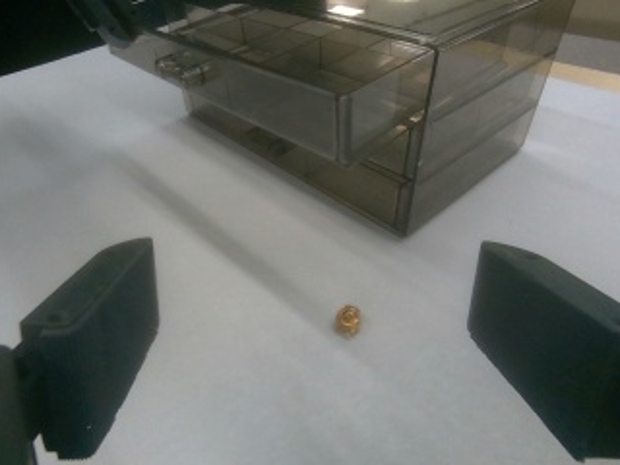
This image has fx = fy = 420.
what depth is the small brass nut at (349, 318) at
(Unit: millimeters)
195 mm
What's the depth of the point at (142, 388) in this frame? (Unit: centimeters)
17.4 cm
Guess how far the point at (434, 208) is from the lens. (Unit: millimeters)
247 mm
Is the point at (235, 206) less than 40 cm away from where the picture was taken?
Yes
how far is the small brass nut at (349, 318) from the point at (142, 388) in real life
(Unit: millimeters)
96 mm
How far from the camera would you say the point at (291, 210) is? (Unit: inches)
10.3 in
